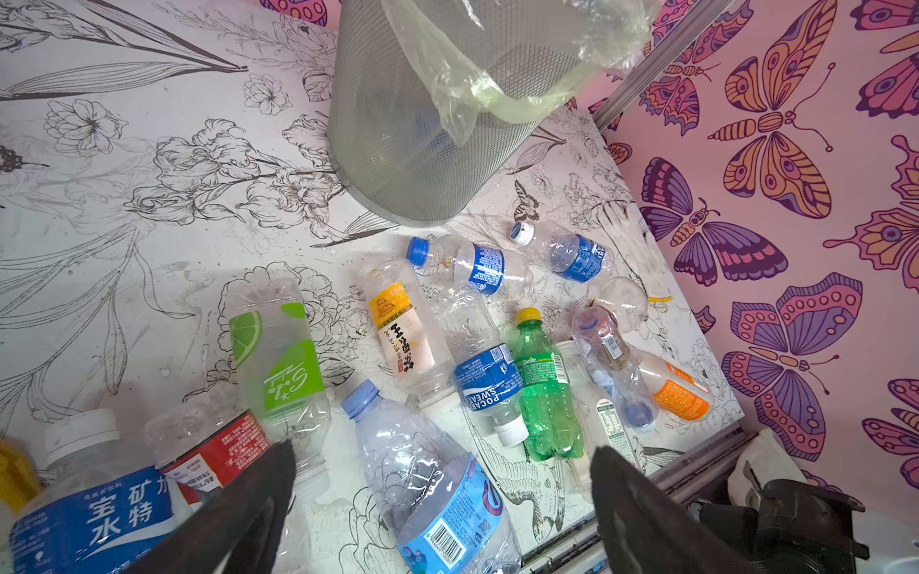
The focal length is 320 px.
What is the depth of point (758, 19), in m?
0.595
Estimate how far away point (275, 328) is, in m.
0.254
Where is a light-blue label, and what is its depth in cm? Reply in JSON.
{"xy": [489, 379], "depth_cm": 31.8}
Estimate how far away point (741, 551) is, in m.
0.364
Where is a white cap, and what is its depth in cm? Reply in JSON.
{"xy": [87, 429], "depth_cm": 19.6}
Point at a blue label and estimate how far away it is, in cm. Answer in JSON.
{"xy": [582, 271], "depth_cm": 48.7}
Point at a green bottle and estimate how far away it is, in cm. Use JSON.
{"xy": [553, 427], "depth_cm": 33.4}
